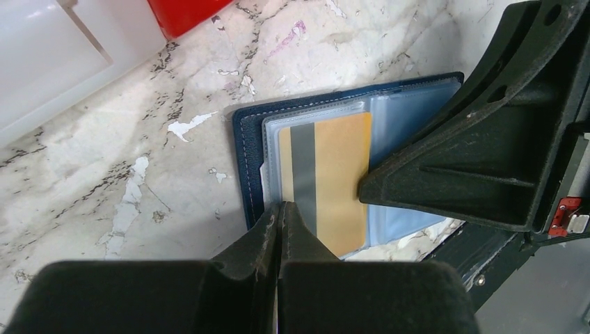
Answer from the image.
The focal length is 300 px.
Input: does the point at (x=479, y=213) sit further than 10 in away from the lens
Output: no
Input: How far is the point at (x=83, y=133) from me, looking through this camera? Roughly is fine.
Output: 0.11 m
